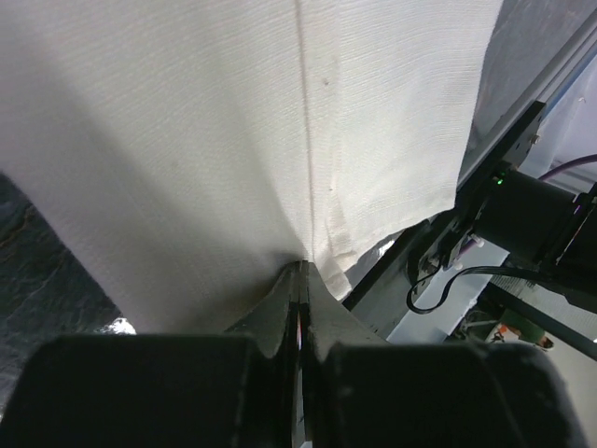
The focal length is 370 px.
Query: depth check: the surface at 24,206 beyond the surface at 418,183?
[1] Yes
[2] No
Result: [2]
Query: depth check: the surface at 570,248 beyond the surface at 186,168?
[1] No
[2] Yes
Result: [2]
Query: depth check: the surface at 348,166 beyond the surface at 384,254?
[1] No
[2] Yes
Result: [1]
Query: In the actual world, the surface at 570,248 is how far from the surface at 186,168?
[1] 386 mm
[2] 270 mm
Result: [2]
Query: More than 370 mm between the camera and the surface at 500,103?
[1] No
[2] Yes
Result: [1]
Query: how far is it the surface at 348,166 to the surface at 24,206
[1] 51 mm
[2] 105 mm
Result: [2]
